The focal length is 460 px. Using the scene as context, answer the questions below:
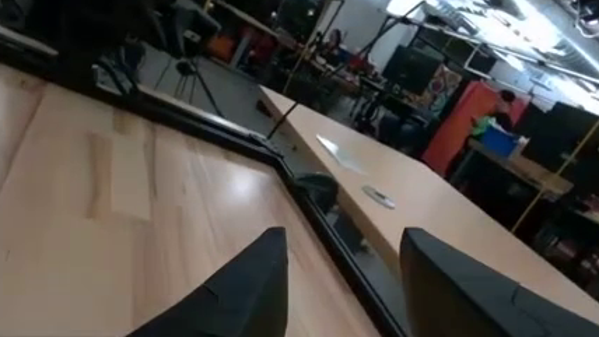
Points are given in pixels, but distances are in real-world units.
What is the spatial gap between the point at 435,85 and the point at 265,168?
3746 millimetres

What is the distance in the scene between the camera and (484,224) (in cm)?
122.7

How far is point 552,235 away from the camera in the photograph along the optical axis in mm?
2848

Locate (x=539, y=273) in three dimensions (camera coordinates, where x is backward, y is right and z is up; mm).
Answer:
(-1023, 542, -237)

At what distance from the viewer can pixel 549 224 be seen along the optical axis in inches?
112.23

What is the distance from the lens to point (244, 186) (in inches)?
26.68

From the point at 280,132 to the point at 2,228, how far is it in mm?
762

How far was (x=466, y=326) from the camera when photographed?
7.2 centimetres

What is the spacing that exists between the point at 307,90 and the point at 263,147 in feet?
12.504

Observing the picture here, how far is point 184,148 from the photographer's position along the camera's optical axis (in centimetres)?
68.5

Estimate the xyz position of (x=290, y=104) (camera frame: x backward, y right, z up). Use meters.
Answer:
(-1.246, -0.026, 0.176)

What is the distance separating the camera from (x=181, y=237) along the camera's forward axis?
1.543 feet

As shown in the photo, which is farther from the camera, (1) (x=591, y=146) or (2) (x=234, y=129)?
(1) (x=591, y=146)

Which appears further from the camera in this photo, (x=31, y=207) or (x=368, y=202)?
(x=368, y=202)

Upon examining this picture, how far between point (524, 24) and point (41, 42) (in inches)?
224.01

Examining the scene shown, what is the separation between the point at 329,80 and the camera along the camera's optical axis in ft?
15.114

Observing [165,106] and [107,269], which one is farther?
[165,106]

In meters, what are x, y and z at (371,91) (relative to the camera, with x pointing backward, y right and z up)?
(-4.407, 0.695, 0.746)

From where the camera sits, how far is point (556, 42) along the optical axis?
17.182ft

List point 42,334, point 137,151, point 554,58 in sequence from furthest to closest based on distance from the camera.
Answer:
point 554,58 → point 137,151 → point 42,334

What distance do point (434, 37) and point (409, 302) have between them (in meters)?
5.661

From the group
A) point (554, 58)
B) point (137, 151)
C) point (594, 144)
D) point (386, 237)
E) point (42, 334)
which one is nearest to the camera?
point (42, 334)

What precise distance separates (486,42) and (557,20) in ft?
2.555
